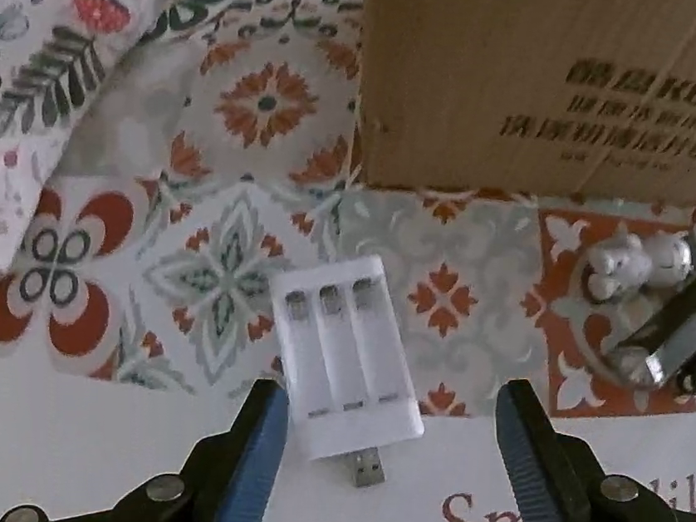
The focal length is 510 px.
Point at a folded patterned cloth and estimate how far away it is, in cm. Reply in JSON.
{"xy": [24, 91], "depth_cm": 18.8}
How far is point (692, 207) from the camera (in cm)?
24.8
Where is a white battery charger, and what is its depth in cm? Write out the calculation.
Position in the image: (345, 355)
Edge pixels: (323, 265), (364, 453)
Size in pixels = √((364 − 323)² + (453 − 265)²) = 192 px
True size ≈ 7.5 cm
Distance = focal length × true size ÷ size in pixels = 510 × 7.5 ÷ 192 = 19.9 cm
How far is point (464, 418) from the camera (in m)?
0.197
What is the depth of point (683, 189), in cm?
22.9
